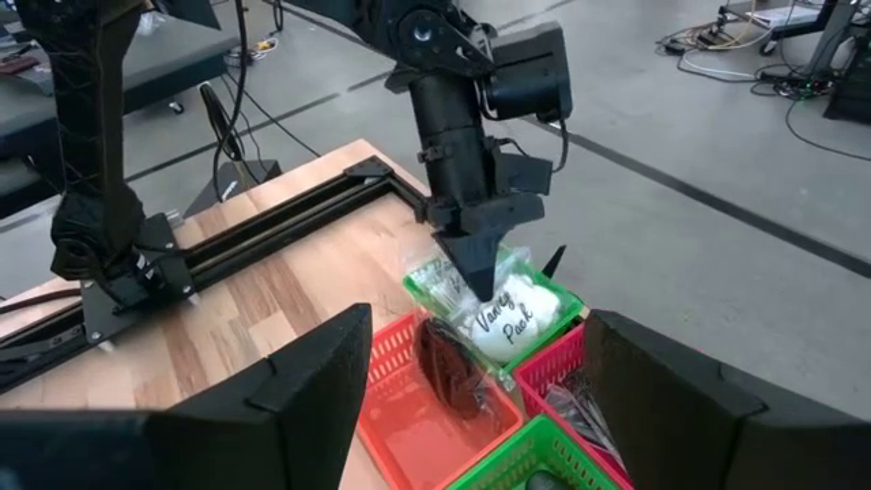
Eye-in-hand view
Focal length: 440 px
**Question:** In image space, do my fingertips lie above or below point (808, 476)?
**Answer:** Above.

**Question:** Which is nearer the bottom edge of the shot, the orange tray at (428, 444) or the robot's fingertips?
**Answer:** The orange tray at (428, 444).

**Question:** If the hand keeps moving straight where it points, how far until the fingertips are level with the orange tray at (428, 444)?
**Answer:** 213 millimetres.

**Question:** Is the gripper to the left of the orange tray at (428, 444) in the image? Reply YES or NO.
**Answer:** NO.

